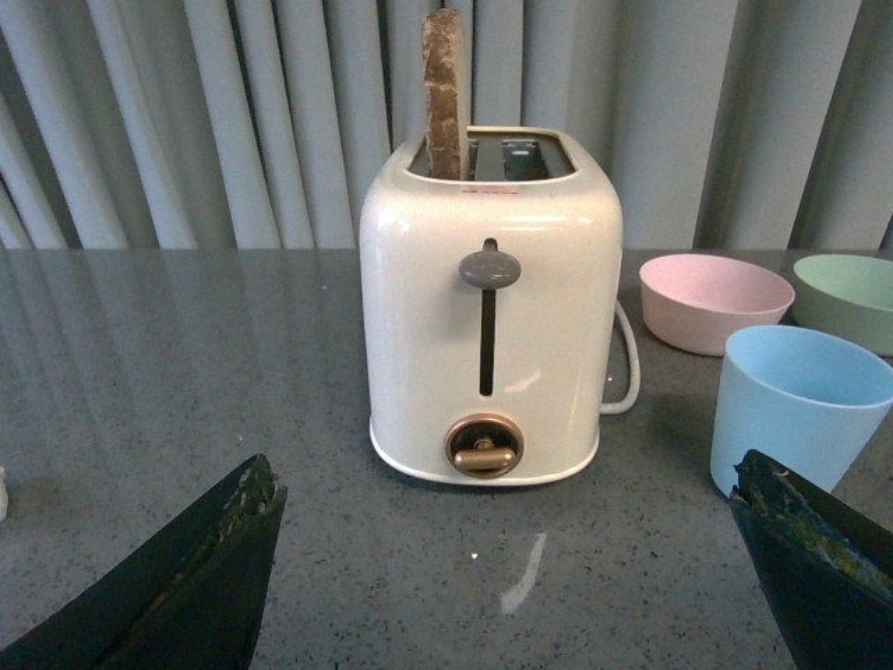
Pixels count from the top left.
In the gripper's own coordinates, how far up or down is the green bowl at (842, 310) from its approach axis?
down 4.7 inches
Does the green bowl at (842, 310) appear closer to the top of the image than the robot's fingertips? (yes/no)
yes
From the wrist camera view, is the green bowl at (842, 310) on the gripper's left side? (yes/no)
no
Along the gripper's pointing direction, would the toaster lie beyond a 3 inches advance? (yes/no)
yes
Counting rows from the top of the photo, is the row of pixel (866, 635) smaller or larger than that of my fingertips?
larger
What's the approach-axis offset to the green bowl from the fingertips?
roughly 11.7 inches
